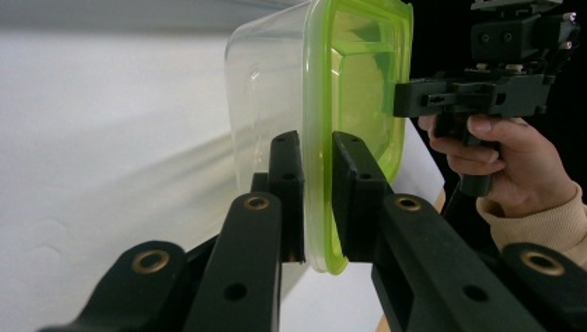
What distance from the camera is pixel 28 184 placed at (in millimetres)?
125

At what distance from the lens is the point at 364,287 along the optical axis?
245 mm

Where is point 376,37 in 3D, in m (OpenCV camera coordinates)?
(0.051, -0.079, 0.185)

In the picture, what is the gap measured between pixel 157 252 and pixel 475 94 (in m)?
0.230

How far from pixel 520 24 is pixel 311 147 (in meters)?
0.213

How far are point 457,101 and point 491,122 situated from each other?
33 mm

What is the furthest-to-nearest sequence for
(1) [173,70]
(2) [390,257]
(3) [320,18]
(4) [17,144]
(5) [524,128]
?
1. (5) [524,128]
2. (1) [173,70]
3. (4) [17,144]
4. (3) [320,18]
5. (2) [390,257]

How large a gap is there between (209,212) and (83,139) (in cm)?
7.3

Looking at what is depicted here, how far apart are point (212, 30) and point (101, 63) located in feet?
0.334

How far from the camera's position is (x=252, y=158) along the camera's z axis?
6.73 inches

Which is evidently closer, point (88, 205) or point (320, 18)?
point (320, 18)

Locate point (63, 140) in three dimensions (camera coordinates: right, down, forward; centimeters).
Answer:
(-10.7, -1.2, 14.1)

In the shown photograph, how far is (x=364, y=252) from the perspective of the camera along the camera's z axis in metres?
0.090

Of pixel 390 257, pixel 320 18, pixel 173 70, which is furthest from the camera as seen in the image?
pixel 173 70

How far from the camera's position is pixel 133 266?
0.187 feet

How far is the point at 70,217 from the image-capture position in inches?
5.13

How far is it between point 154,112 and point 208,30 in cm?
10.0

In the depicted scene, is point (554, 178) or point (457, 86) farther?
point (554, 178)

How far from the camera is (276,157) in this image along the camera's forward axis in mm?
98

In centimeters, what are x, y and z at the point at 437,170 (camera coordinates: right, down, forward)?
(22.6, 0.7, 47.4)

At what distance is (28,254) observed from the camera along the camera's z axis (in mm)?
116

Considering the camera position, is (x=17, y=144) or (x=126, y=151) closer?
(x=17, y=144)

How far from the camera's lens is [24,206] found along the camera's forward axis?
0.121 metres
